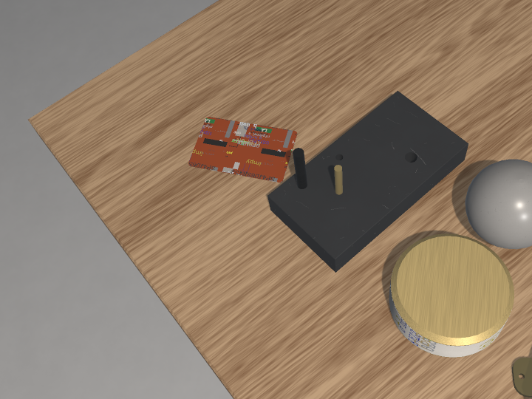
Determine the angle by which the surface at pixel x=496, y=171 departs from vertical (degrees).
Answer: 53°
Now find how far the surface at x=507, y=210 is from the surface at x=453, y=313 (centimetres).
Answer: 8.2 cm
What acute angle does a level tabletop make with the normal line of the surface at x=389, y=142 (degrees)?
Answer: 90°
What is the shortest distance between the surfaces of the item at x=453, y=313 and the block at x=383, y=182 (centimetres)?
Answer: 3.2 cm
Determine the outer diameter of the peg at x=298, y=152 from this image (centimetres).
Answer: 0.8 cm
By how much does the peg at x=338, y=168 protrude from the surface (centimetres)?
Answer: 3.4 cm
